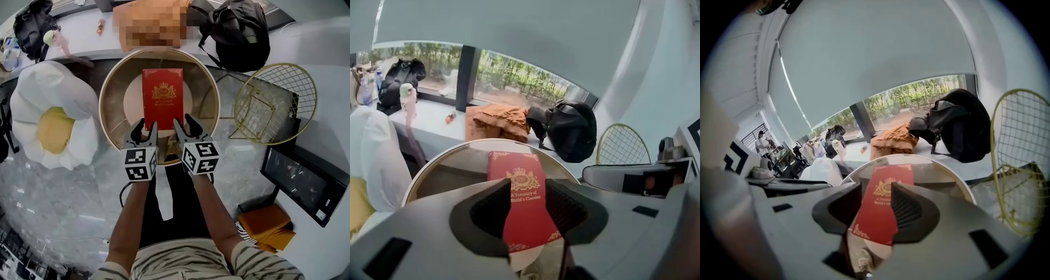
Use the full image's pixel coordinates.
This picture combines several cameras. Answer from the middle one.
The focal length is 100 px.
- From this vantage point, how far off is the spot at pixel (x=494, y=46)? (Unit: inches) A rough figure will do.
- 14 in
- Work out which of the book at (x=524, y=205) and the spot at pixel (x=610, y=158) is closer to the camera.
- the book at (x=524, y=205)
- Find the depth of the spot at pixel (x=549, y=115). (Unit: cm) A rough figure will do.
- 53 cm
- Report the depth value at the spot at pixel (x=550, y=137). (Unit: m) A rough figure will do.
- 0.66 m
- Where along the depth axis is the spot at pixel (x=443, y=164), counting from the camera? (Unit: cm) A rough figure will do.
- 29 cm
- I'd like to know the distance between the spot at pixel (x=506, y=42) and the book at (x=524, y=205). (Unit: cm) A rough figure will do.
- 63 cm
